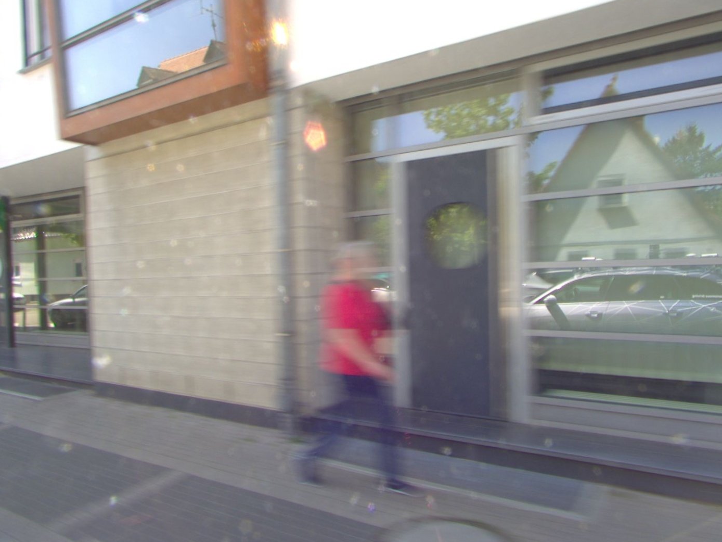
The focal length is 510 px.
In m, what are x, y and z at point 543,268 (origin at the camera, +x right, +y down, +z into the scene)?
(1.44, -0.02, 4.04)

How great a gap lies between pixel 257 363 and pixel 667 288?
138 inches

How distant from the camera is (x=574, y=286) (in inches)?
165

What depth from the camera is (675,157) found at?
3.80 meters

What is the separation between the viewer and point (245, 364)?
16.2 feet

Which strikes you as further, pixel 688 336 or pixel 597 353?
pixel 597 353

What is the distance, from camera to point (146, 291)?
5752mm

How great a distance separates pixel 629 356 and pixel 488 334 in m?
1.07

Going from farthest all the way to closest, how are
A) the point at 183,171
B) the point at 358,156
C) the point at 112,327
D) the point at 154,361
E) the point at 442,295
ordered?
the point at 112,327 > the point at 154,361 > the point at 183,171 > the point at 358,156 > the point at 442,295

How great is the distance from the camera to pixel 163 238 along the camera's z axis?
18.2 ft

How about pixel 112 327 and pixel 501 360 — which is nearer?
pixel 501 360

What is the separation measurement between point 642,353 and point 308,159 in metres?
3.14

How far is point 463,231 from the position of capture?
4672mm

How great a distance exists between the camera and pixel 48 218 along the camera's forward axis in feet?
32.3

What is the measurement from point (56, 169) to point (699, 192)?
8247 mm

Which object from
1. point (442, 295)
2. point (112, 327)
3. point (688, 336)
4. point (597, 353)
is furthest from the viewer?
point (112, 327)

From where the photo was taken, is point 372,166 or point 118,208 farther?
point 118,208

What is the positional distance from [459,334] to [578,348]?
3.17 feet

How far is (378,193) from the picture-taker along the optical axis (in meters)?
5.13

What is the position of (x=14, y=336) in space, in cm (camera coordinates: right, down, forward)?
(-681, 123, 996)

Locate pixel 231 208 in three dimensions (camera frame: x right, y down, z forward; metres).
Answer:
(-1.27, -0.59, 5.01)

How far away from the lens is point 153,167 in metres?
5.65

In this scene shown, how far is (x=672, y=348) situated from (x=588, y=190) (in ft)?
4.26
